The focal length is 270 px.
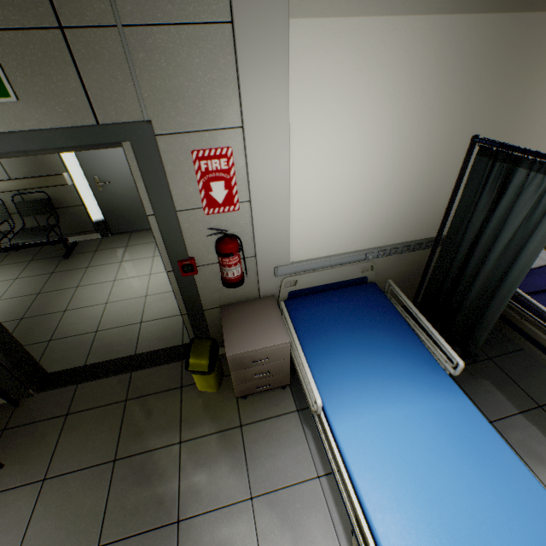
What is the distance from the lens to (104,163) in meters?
4.40

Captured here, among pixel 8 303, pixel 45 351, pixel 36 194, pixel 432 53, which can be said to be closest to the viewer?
pixel 432 53

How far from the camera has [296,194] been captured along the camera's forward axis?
2.07m

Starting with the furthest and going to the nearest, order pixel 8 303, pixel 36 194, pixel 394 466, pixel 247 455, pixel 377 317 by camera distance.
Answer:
pixel 36 194 → pixel 8 303 → pixel 377 317 → pixel 247 455 → pixel 394 466

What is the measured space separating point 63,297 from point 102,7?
3599 millimetres

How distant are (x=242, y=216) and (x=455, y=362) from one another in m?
1.87

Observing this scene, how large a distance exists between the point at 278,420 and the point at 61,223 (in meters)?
4.96

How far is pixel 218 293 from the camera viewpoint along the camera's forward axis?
8.02 ft

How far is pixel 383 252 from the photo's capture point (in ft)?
8.37

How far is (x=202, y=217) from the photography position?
200 cm

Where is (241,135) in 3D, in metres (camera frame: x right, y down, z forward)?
(-0.20, -0.88, 1.74)

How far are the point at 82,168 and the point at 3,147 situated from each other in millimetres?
3444

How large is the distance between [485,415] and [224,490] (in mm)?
2191

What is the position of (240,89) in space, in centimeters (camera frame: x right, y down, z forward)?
(-19, -107, 158)

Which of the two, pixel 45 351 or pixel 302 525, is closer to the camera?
pixel 302 525

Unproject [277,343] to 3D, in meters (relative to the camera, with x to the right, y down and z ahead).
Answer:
(0.04, 0.55, 2.12)

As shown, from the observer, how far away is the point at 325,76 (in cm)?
167

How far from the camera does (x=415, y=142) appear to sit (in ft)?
6.75

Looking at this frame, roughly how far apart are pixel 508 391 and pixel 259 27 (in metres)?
3.36

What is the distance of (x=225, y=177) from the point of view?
6.14ft

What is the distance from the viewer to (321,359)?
2100 mm

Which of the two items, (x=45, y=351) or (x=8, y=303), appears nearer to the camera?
(x=45, y=351)

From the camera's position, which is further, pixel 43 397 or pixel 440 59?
pixel 43 397
